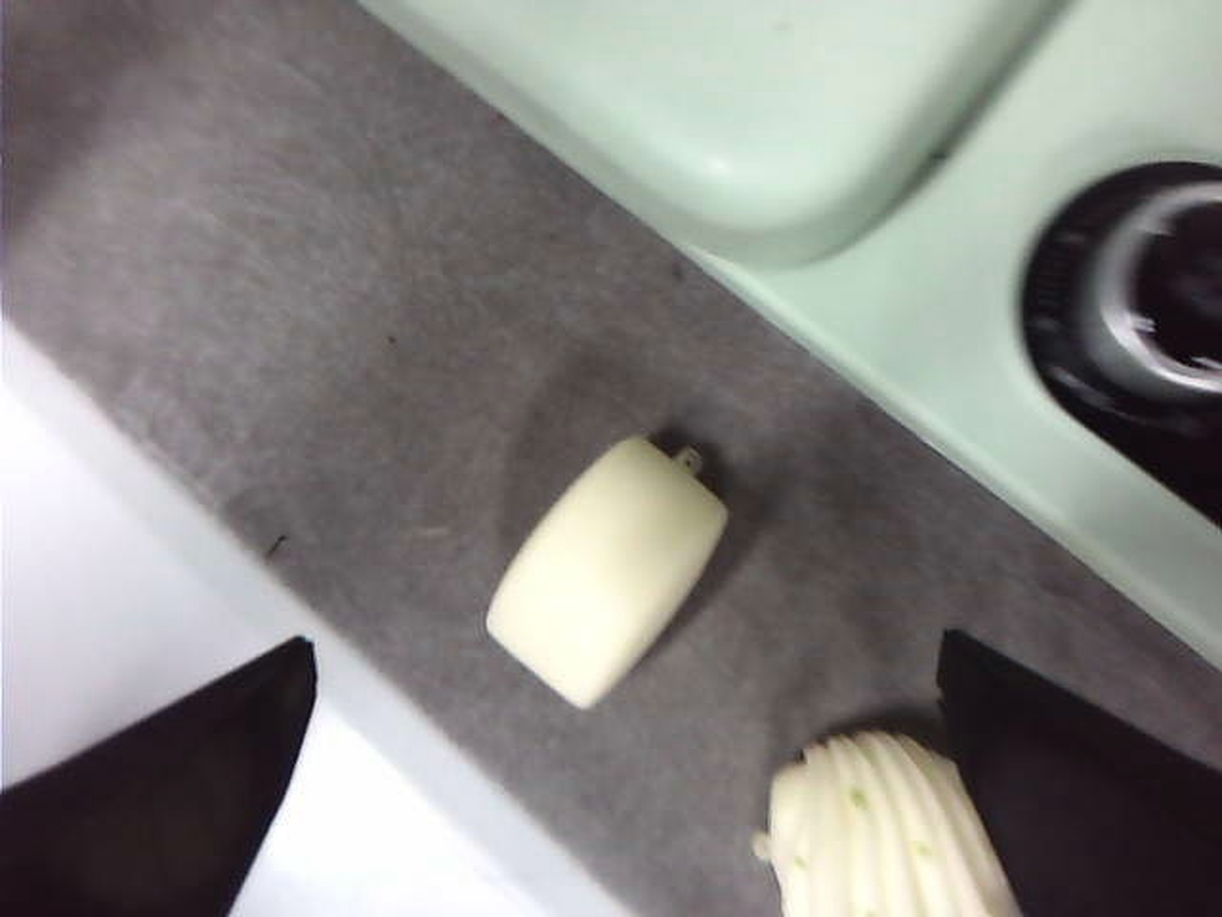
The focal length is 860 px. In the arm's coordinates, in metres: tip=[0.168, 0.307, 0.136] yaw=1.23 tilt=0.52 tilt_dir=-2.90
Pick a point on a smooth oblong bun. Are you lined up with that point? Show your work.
Smooth oblong bun: pixel (606, 566)
Spot straight below the gripper: (749, 594)
Offset right in the picture ~ -0.025 m
Offset up in the picture ~ 0.009 m
Picture right, in the arm's axes = (cos(yaw), sin(yaw)) = (cos(1.23), sin(1.23)) = (0.334, 0.942)
Picture up, in the arm's axes = (-sin(yaw), cos(yaw)) = (-0.942, 0.334)
Move = offset right * picture right + offset up * picture up = -0.025 * (0.334, 0.942) + 0.009 * (-0.942, 0.334) = (-0.017, -0.021) m
Target = tip + move = (0.168, 0.307) + (-0.017, -0.021) = (0.151, 0.286) m
Length of the move = sqrt((-0.017)**2 + (-0.021)**2) = 0.027 m
Lined up (within 0.02 m)? 0.027 >= 0.02, so no
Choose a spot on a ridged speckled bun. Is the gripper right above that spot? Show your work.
Ridged speckled bun: pixel (883, 830)
Spot straight below the gripper: (749, 594)
Offset right in the picture ~ 0.034 m
Offset up in the picture ~ -0.047 m
Picture right, in the arm's axes = (cos(yaw), sin(yaw)) = (cos(1.23), sin(1.23)) = (0.334, 0.942)
Picture up, in the arm's axes = (-sin(yaw), cos(yaw)) = (-0.942, 0.334)
Move = offset right * picture right + offset up * picture up = 0.034 * (0.334, 0.942) + (-0.047) * (-0.942, 0.334) = (0.056, 0.016) m
Target = tip + move = (0.168, 0.307) + (0.056, 0.016) = (0.224, 0.323) m
Length of the move = sqrt(0.056**2 + 0.016**2) = 0.058 m
Lined up (within 0.02 m)? 0.058 >= 0.02, so no
